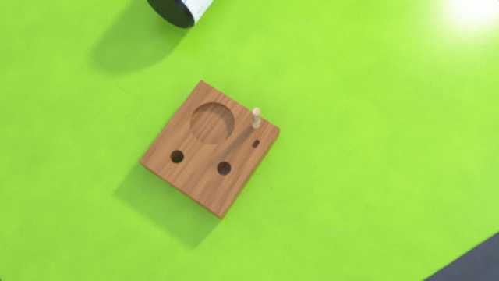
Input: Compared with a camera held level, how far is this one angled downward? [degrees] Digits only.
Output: 73
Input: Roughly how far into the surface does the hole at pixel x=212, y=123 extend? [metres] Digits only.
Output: 0.007
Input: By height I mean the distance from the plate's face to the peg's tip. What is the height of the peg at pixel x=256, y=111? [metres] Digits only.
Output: 0.038
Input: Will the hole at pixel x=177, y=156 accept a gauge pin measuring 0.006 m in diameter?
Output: Yes.
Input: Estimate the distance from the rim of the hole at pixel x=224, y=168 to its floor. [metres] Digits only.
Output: 0.015
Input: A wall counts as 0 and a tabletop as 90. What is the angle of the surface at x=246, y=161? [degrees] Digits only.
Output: 90
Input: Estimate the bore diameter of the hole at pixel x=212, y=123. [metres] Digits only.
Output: 0.045
